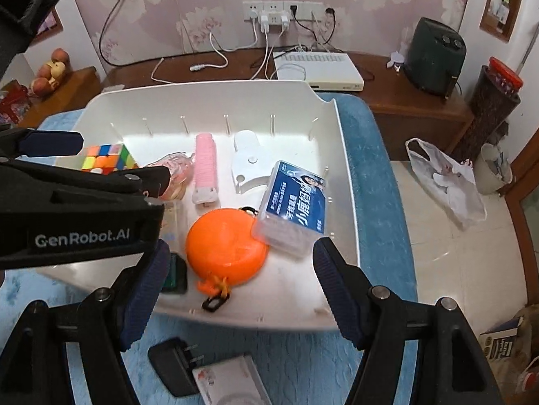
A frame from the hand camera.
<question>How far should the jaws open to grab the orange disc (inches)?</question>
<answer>about 2.4 inches</answer>
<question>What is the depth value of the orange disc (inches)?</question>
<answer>about 8.2 inches</answer>
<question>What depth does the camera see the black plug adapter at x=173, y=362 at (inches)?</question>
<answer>about 6.9 inches</answer>
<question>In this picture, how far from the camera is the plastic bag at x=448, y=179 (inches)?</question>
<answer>about 36.0 inches</answer>
